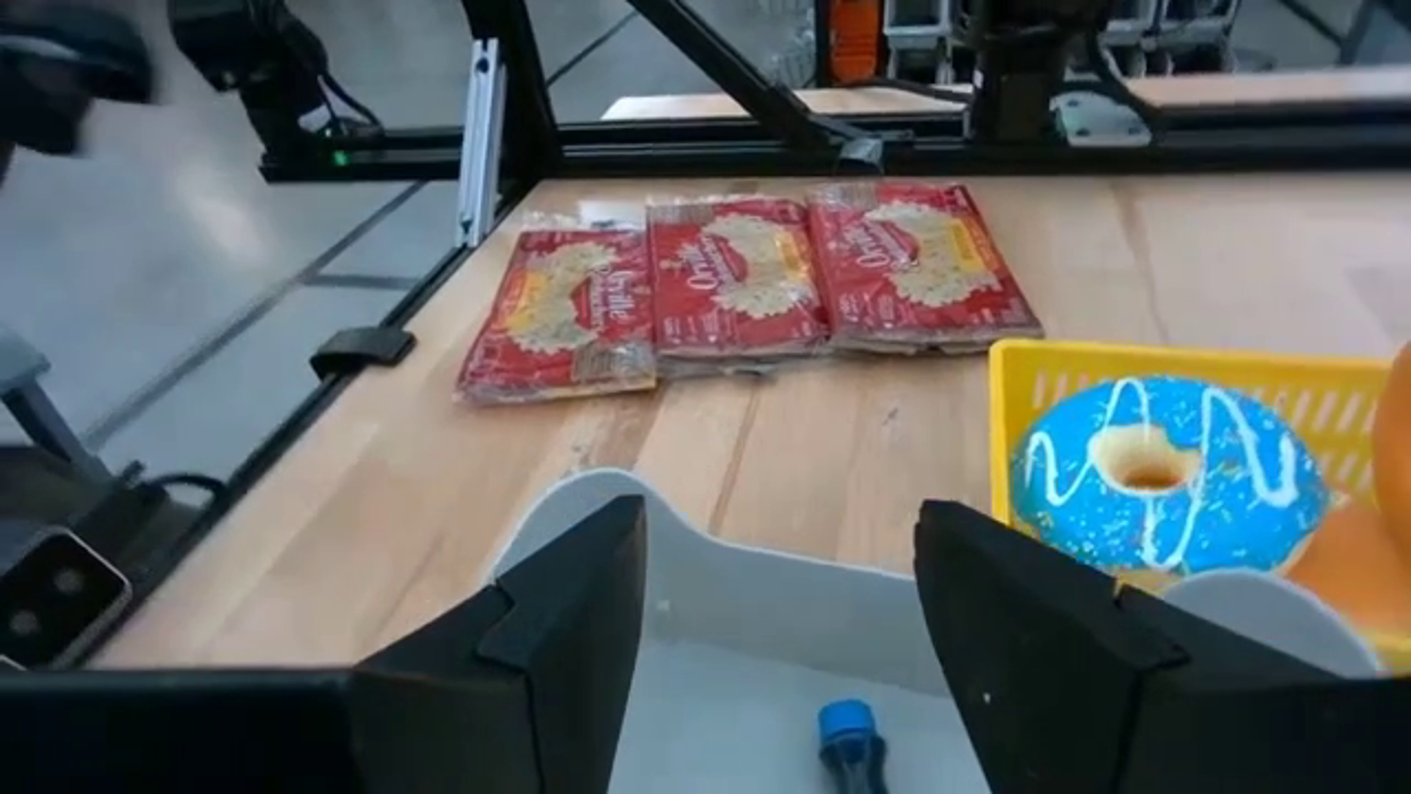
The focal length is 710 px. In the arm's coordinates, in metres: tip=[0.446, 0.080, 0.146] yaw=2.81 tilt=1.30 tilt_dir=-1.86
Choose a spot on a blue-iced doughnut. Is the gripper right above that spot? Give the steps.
Blue-iced doughnut: pixel (1147, 466)
Going straight down, the gripper lands: below the picture
Error right in the picture ≈ 0.115 m
Error up in the picture ≈ 0.087 m
Picture right, in the arm's axes = (cos(yaw), sin(yaw)) = (cos(2.81), sin(2.81)) = (-0.946, 0.326)
Picture up, in the arm's axes = (-sin(yaw), cos(yaw)) = (-0.326, -0.946)
Move = error right × picture right + error up × picture up = 0.115 × (-0.946, 0.326) + 0.087 × (-0.326, -0.946) = (-0.137, -0.045) m
New position = tip + move = (0.446, 0.080) + (-0.137, -0.045) = (0.309, 0.035) m
Distance to move = √((-0.137)² + (-0.045)²) = 0.144 m
Lined up (within 0.02 m)? 0.144 ≥ 0.02, so no
